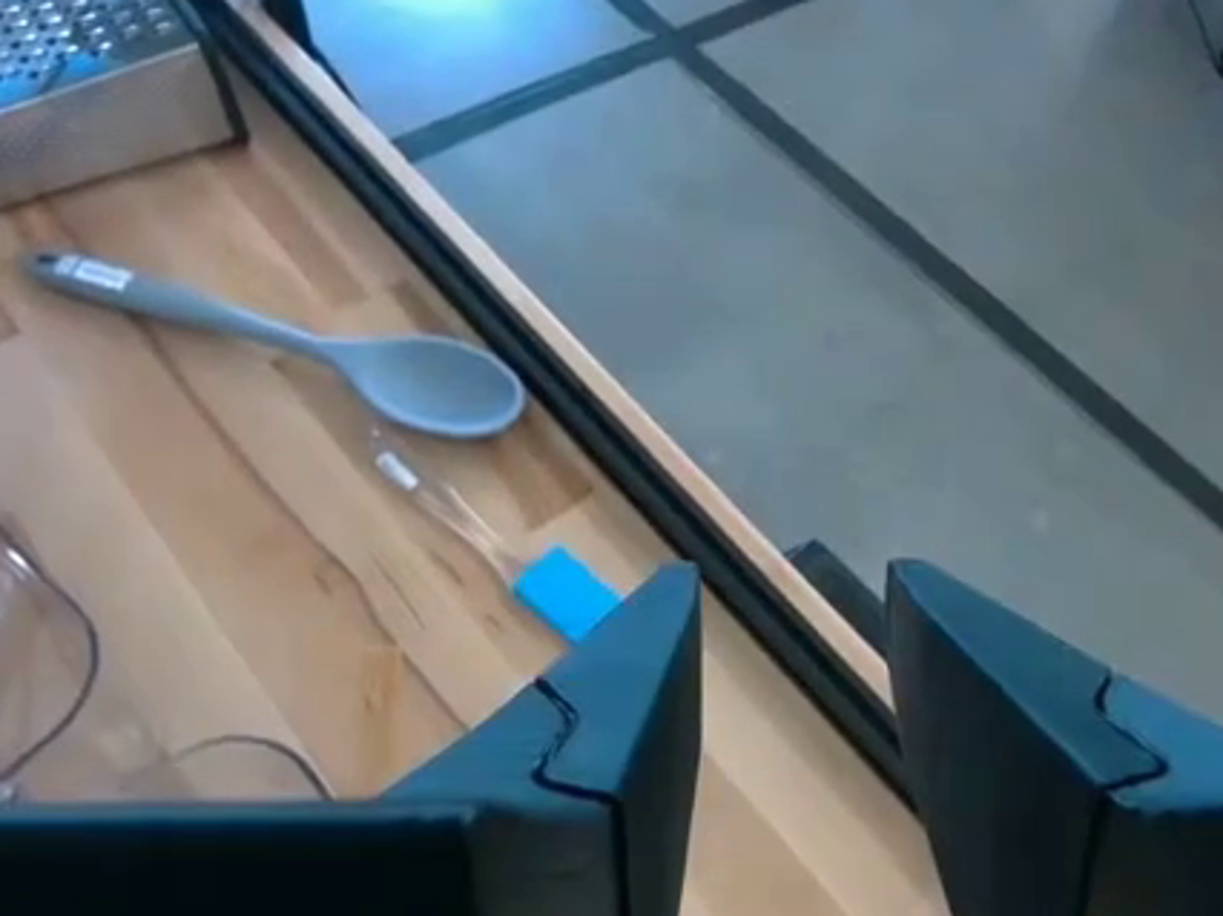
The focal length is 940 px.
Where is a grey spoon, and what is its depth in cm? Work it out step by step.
Location: (429, 380)
Endpoints: (52, 289), (520, 406)
Apparent span = √((520 - 52)² + (406 - 289)²) = 482 px
True span ≈ 25.9 cm
Depth = focal length · true span / apparent span = 940 · 25.9 / 482 = 50.5 cm
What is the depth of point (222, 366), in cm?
48.1
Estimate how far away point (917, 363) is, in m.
1.672
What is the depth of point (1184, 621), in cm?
148.8
